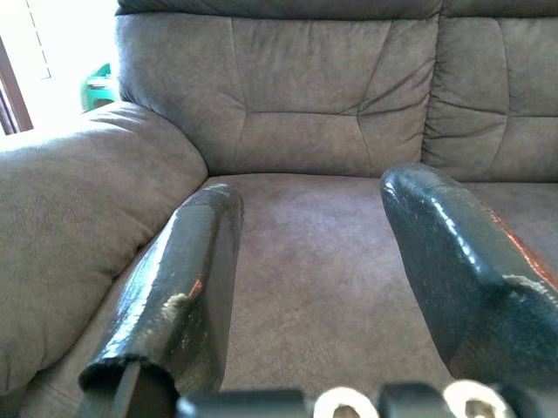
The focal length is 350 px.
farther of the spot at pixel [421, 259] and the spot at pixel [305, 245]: spot at pixel [305, 245]
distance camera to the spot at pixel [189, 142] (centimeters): 70.7
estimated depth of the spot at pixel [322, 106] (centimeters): 68.8
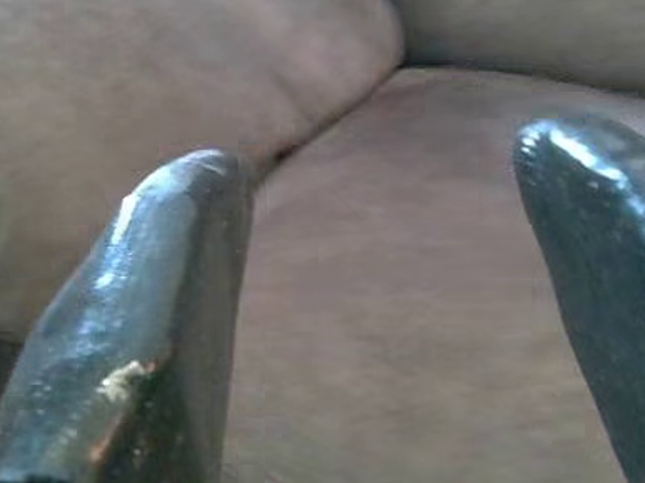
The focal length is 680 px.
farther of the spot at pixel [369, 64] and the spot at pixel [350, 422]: spot at pixel [369, 64]
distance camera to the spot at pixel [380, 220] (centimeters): 37.7
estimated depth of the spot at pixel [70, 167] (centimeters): 28.9
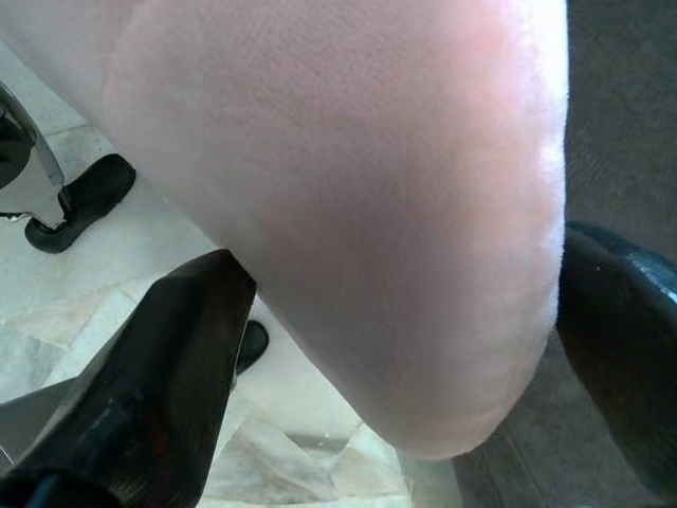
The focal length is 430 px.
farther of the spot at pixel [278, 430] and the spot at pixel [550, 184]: spot at pixel [278, 430]
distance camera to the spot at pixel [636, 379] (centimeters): 6.6
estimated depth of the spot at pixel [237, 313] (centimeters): 7.7
